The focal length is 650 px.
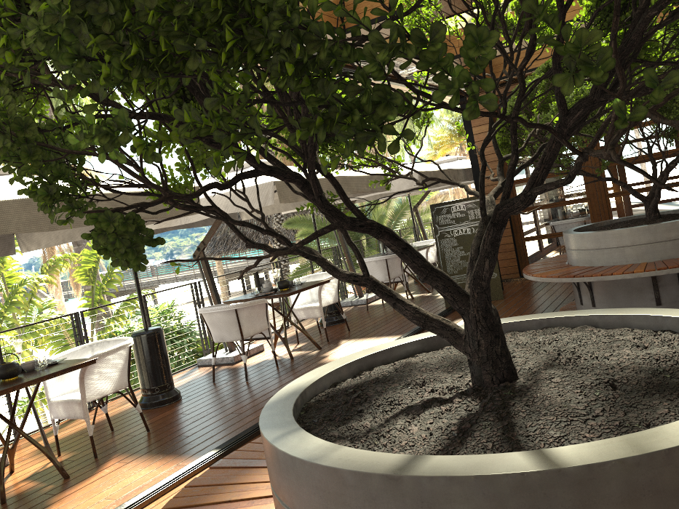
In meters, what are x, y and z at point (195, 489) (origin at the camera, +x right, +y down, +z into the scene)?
(-0.53, 0.87, 2.42)

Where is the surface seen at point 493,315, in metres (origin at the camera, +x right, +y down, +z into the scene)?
(0.45, 0.18, 1.91)

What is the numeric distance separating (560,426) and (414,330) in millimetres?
5787

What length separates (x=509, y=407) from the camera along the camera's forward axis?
1.72 m

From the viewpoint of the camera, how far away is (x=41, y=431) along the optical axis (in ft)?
15.3

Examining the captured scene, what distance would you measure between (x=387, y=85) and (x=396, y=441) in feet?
3.65

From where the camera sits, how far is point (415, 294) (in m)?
10.5

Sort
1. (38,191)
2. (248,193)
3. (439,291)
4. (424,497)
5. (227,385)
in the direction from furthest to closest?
(227,385) > (248,193) > (439,291) > (38,191) > (424,497)

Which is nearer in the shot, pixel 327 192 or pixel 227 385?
pixel 327 192

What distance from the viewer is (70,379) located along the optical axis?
5288 millimetres

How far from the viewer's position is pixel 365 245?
49.5 ft

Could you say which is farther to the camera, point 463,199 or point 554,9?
point 463,199

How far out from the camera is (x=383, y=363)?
267cm

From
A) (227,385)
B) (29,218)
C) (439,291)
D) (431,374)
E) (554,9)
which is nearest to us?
(439,291)

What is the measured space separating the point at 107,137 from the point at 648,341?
1.86 meters

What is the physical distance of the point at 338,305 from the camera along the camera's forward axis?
9.03m

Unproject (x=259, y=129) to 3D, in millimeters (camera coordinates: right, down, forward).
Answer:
(-110, -172, 879)

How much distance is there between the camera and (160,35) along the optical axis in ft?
2.69

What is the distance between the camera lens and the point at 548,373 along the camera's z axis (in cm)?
188

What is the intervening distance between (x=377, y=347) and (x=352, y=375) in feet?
0.75

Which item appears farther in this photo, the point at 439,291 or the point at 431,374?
the point at 431,374

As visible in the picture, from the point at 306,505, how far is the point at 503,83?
8873 millimetres

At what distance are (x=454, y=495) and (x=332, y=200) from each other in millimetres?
1738
